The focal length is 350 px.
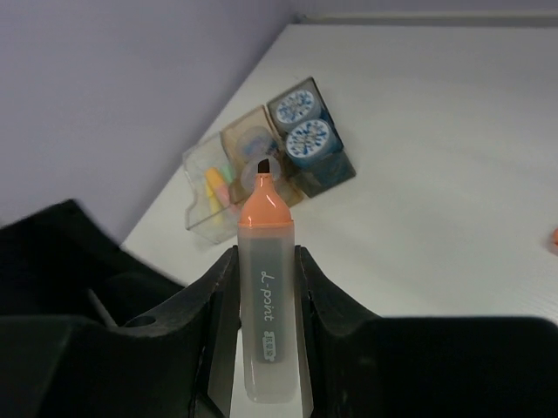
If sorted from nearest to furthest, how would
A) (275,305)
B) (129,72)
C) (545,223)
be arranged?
(275,305) < (545,223) < (129,72)

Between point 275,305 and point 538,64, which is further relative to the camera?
point 538,64

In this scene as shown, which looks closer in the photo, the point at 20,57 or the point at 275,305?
the point at 275,305

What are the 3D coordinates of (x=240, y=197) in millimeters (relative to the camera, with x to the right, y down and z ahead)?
(-54, -19, 462)

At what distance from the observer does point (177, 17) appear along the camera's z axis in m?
0.597

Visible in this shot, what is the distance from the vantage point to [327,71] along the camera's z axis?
592 millimetres

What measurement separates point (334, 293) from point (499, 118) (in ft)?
1.349

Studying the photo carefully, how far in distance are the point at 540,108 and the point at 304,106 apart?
0.896ft

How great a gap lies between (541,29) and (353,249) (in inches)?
14.36

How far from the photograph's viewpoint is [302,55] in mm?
652

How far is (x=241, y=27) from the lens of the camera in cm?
68.5

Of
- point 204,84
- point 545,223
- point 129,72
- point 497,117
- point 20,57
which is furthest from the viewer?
point 204,84

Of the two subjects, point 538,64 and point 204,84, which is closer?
point 538,64

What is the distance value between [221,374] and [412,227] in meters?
0.342

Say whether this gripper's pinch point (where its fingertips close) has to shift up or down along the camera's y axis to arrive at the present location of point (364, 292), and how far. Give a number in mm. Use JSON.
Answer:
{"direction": "down", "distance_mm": 70}

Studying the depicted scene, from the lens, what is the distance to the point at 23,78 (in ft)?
1.594

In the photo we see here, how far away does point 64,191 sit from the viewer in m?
0.578

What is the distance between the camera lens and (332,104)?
54.8 cm

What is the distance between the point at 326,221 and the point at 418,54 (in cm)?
29.3

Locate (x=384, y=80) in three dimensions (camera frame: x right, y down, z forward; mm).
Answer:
(156, -198, 518)

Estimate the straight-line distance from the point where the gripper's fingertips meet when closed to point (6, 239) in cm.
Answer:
12.9

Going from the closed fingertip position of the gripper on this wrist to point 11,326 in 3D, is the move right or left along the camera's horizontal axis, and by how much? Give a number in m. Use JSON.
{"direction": "left", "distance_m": 0.022}

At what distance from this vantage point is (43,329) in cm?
3.4

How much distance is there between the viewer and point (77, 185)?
0.588m

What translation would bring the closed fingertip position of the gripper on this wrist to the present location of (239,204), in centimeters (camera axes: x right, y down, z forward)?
(-5.0, -2.9, 30.9)

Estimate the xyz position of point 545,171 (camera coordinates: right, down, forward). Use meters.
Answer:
(0.270, -0.040, 0.348)

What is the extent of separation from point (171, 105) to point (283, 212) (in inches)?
23.04
